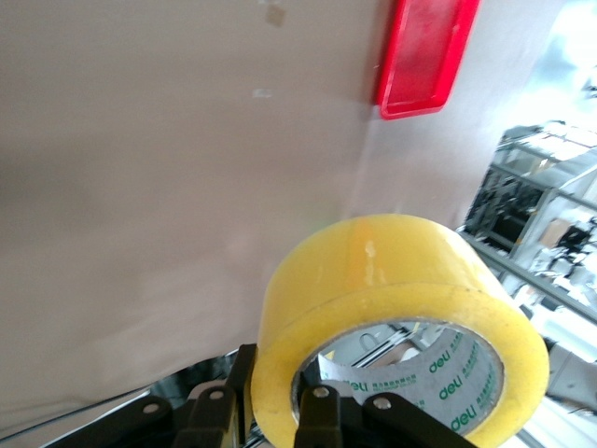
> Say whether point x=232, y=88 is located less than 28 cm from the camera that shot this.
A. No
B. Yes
A. No
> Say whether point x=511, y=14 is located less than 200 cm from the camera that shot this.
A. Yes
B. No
A. Yes
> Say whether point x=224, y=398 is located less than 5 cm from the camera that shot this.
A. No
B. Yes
A. No
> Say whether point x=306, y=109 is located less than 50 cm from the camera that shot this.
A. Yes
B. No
B. No
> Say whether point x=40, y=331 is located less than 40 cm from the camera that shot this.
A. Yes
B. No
B. No
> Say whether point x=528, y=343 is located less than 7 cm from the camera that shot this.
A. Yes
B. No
B. No
